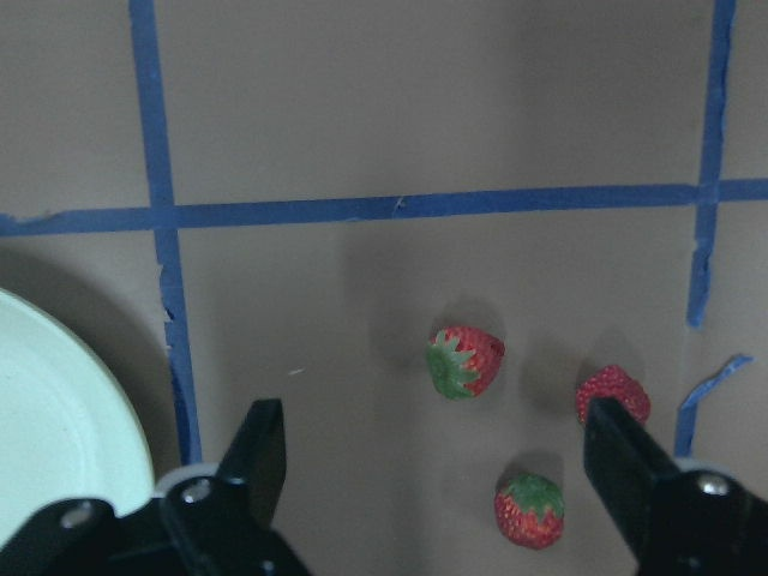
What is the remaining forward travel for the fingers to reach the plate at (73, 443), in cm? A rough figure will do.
8 centimeters.
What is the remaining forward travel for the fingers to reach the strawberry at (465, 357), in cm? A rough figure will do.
7 centimeters.
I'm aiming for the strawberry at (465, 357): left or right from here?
Right.
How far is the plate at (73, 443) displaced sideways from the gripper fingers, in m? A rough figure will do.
Left by 0.15 meters.
